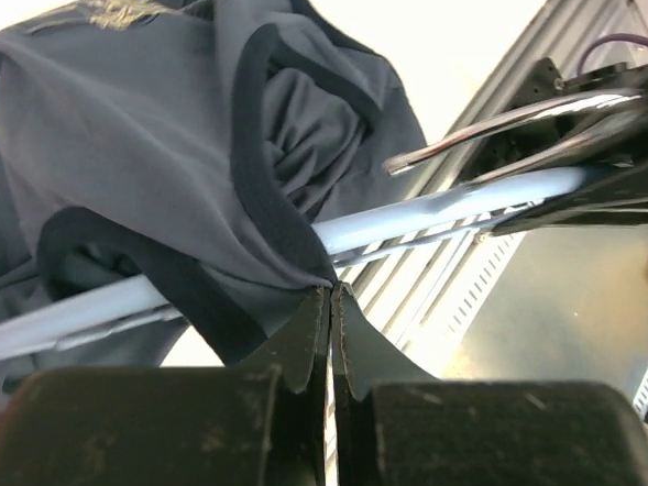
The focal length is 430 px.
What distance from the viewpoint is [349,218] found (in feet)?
0.524

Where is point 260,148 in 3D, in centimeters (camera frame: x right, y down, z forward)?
(-2.6, -3.8, 17.5)

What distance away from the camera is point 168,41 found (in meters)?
0.249

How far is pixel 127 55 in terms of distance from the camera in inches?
9.26

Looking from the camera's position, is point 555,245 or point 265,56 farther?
point 555,245

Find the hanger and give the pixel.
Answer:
(432,209)

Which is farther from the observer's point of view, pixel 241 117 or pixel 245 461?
pixel 241 117

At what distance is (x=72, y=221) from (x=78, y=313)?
57mm

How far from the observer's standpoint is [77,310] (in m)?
0.153

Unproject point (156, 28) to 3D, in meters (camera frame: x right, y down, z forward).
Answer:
(-0.099, -0.127, 0.250)

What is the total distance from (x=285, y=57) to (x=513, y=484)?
32.1cm

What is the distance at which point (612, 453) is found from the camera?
3.0 cm

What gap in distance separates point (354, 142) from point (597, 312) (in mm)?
450

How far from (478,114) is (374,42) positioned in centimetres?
14.3

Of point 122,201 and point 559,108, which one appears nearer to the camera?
point 122,201

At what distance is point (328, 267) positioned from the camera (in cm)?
14.4

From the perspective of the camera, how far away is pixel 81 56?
0.227m

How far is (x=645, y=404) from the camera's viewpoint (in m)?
0.625
